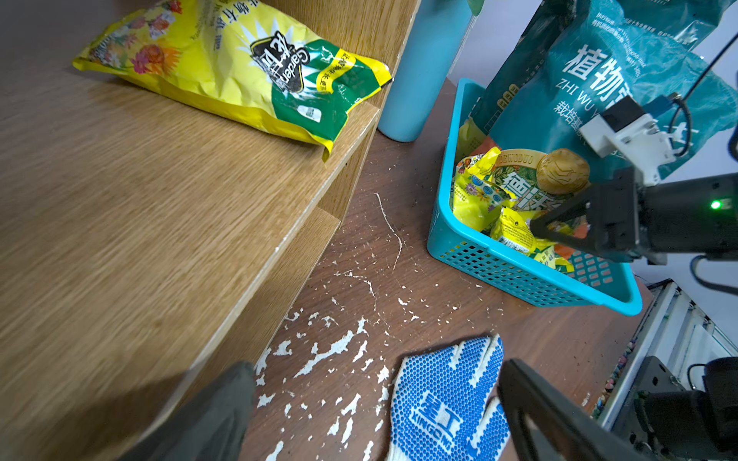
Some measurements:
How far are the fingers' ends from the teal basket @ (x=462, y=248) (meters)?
0.25
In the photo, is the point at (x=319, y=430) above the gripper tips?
no
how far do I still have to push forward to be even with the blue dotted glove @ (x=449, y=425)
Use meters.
0.08
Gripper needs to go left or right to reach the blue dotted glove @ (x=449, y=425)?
right
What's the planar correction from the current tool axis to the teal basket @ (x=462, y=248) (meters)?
0.11 to the right, 0.08 down
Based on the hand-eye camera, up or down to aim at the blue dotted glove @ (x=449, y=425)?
down
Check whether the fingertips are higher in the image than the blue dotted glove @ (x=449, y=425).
yes
